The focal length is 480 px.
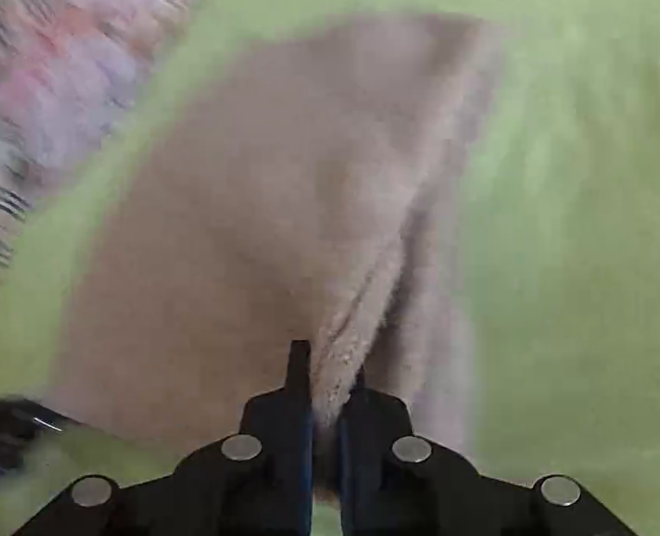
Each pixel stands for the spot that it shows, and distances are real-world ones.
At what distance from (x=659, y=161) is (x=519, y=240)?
7.5cm

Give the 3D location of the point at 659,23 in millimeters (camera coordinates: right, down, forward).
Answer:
(194, -139, 207)

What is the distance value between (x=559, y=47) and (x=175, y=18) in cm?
56.6

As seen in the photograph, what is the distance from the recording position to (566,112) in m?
0.223

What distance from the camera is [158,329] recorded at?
7.37 inches

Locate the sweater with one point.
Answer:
[278,199]

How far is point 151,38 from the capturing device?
60.9cm

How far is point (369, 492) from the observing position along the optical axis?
0.236 feet

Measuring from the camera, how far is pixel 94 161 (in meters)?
0.539

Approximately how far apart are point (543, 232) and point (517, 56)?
14.0 cm

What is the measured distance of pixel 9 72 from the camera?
564 millimetres

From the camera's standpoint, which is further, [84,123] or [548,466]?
[84,123]

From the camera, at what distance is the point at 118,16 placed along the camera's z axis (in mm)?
590

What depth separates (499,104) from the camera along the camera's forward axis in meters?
0.245

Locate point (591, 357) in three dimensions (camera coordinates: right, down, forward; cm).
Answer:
(8.8, 3.1, 14.5)

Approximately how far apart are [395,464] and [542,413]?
0.093 metres

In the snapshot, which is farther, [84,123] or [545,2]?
[84,123]

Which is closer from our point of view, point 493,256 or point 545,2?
point 493,256
